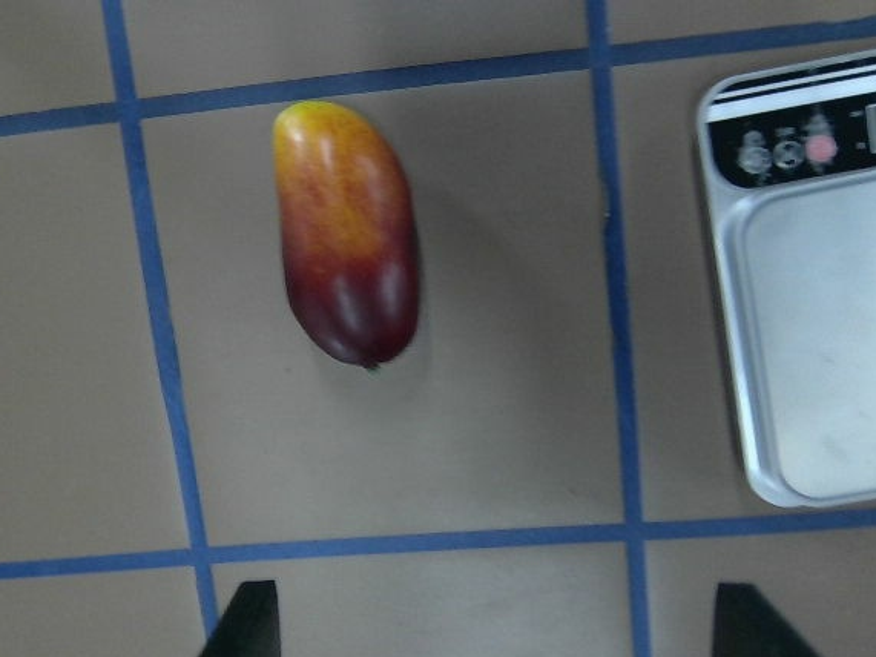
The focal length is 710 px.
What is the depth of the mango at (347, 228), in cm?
32.3
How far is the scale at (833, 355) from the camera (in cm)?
33.6
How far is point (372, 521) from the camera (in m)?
0.375
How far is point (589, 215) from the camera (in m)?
0.343
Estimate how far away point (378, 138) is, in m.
0.323
